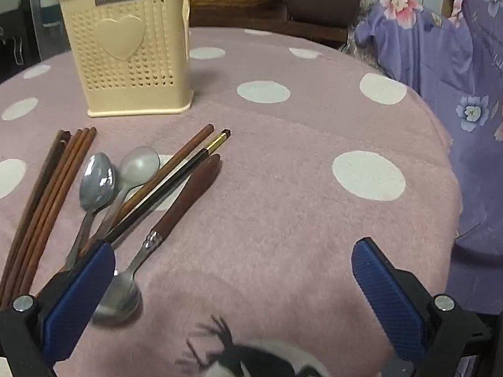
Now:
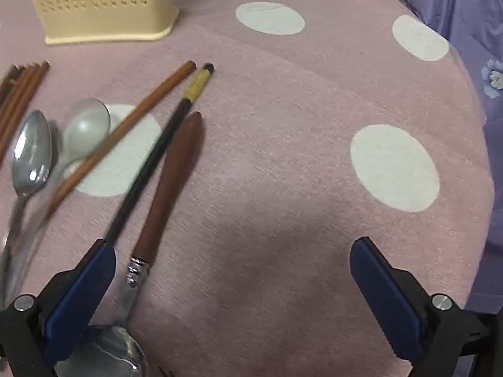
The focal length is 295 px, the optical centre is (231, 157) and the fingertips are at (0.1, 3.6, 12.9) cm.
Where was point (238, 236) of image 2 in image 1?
[259, 224]
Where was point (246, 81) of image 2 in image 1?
[252, 135]
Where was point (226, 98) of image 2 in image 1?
[240, 146]
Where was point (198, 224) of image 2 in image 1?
[230, 219]
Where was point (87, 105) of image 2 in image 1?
[141, 151]
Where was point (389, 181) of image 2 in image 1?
[364, 183]
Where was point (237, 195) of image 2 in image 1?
[255, 200]
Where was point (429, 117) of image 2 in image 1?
[393, 141]
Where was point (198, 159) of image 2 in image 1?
[224, 182]
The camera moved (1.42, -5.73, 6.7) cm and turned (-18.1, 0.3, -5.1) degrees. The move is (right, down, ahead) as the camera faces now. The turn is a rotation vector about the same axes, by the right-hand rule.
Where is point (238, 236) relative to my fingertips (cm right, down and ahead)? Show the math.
In image 1: (259, 224)
Lens distortion: small
Without the rotation = (259, 224) rotated by (18.1, -0.3, 5.1) degrees = (255, 132)
Shift in y = 132 − 236 = -104 px
Pixels from centre = 132 − 157 = -25 px
Depth = (focal length × move down − pixels from centre × move ahead) ÷ shift = (295 × (-5.73) − (-25) × 6.7) ÷ (-104) = (-1690.35 − (-167.5)) ÷ (-104) = -1522.85 ÷ (-104) = 14.6 cm
Right of the camera = (x − centre x) × depth ÷ focal length = (238 − 231) × 14.6 ÷ 295 = 0.3 cm
Down from the camera = (y − centre y) × depth ÷ focal length = (236 − 157) × 14.6 ÷ 295 = 3.9 cm
From the fingertips = (right, down, depth) − fingertips = (0.3, 3.9, 14.6) − (0.1, 3.6, 12.9) = (0.2, 0.3, 1.7) cm
Between the fingers? no
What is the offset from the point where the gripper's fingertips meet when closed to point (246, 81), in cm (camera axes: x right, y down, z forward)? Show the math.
In image 1: (252, 135)
Lens distortion: small
Without the rotation = (252, 135) rotated by (18.1, -0.3, 5.1) degrees = (258, 38)
Shift in y = 38 − 81 = -43 px
Pixels from centre = 38 − 157 = -119 px
Depth = (focal length × move down − pixels from centre × move ahead) ÷ shift = (295 × (-5.73) − (-119) × 6.7) ÷ (-43) = (-1690.35 − (-797.3)) ÷ (-43) = -893.05 ÷ (-43) = 20.8 cm
Right of the camera = (x − centre x) × depth ÷ focal length = (246 − 231) × 20.8 ÷ 295 = 1.1 cm
Down from the camera = (y − centre y) × depth ÷ focal length = (81 − 157) × 20.8 ÷ 295 = -5.4 cm
From the fingertips = (right, down, depth) − fingertips = (1.1, -5.4, 20.8) − (0.1, 3.6, 12.9) = (1.0, -9.0, 7.9) cm
Between the fingers? no
